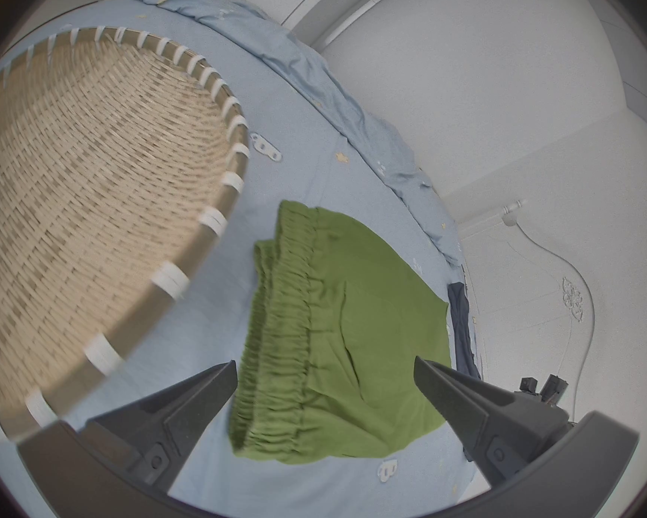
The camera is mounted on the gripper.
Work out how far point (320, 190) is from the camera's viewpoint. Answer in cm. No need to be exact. Around 27 centimeters.
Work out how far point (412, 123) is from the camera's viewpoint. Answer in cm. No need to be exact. Around 118 centimeters.
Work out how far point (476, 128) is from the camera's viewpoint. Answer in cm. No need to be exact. Around 106 centimeters.
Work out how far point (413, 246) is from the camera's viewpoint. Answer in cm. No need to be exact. Around 48 centimeters.
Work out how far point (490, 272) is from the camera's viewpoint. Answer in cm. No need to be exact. Around 91 centimeters.
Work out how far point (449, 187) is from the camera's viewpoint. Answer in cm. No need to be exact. Around 151 centimeters.
